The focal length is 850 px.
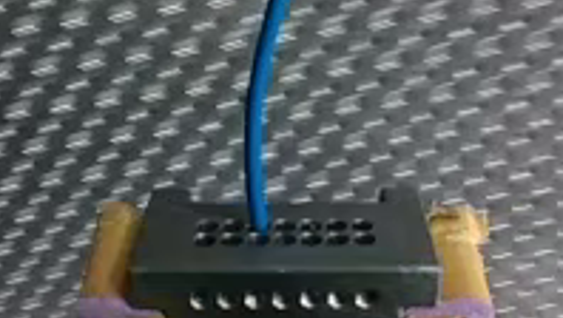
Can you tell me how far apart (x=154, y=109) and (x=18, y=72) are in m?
0.058

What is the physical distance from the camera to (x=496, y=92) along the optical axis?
1.168ft

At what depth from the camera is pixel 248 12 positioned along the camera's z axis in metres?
0.334

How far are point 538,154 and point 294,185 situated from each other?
109 mm

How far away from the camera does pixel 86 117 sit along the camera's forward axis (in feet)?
1.207

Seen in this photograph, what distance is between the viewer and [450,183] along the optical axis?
0.390 metres

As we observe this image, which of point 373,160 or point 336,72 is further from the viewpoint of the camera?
point 373,160

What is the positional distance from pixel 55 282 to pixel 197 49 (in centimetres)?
16.2

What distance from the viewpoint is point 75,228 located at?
412mm

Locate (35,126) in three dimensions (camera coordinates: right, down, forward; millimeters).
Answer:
(-107, -14, 371)

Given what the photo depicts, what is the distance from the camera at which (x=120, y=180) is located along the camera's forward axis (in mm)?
391

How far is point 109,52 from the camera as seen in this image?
0.346 meters

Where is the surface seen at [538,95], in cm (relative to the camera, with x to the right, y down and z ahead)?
(10.7, -2.7, 35.7)

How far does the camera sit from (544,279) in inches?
16.91

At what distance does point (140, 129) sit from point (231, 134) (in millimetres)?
40
